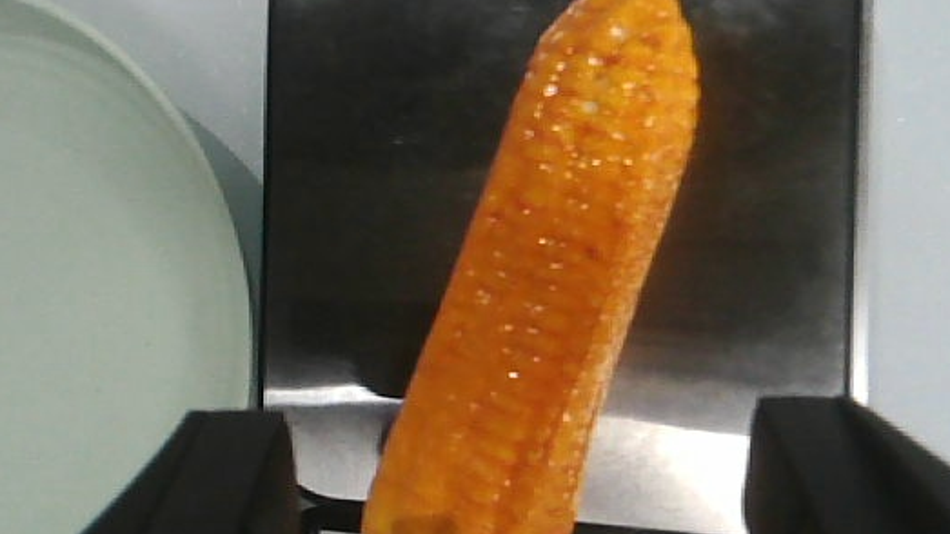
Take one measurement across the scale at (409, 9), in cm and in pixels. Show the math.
Real size ~ 13.8 cm
Opposite edges: (262, 288), (858, 294)
Size in pixels = sqrt((858 - 262)**2 + (294 - 288)**2) = 596 px
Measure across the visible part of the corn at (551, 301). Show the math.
Real size ~ 3.6 cm
Opposite edges: (454, 267), (627, 328)
Size in pixels = sqrt((627 - 454)**2 + (328 - 267)**2) = 183 px
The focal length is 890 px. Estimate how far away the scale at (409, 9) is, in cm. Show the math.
Distance = focal length * real size / size in pixels = 890 * 13.8 / 596 = 20.6 cm
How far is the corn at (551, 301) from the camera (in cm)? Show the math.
Distance = focal length * real size / size in pixels = 890 * 3.6 / 183 = 17.5 cm
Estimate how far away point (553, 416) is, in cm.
16.8
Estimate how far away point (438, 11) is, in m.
0.212
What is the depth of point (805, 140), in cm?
19.8
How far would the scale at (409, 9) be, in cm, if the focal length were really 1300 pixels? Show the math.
Distance = focal length * real size / size in pixels = 1300 * 13.8 / 596 = 30.1 cm
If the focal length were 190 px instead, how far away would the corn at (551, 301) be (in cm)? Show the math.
Distance = focal length * real size / size in pixels = 190 * 3.6 / 183 = 3.7 cm
